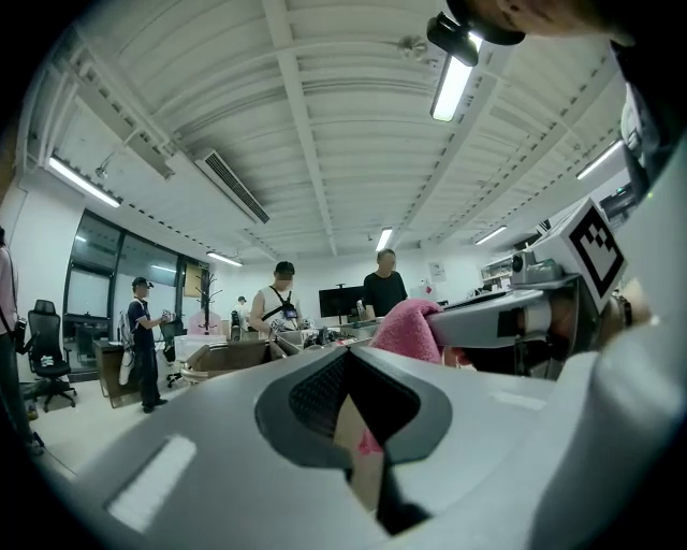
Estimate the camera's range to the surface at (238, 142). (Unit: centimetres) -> 141.4 centimetres
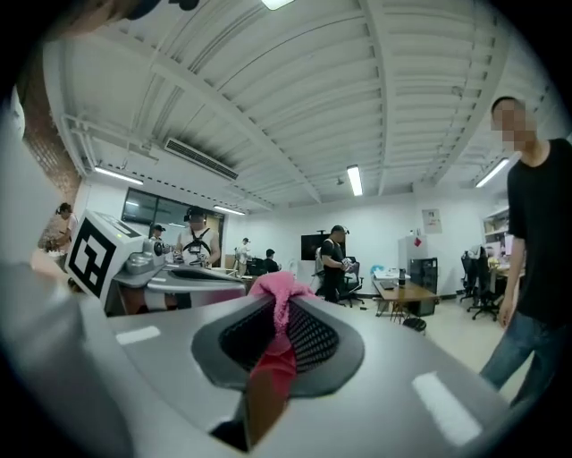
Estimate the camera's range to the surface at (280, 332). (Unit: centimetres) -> 8.6 centimetres
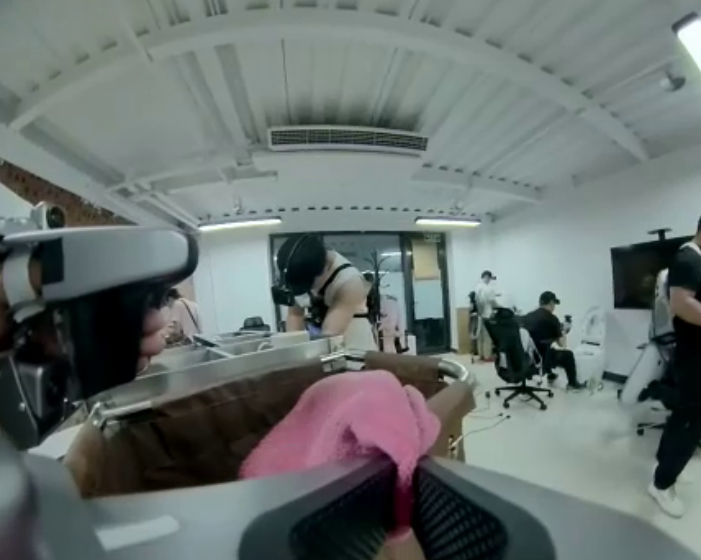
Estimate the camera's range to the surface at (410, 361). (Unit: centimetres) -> 53.2 centimetres
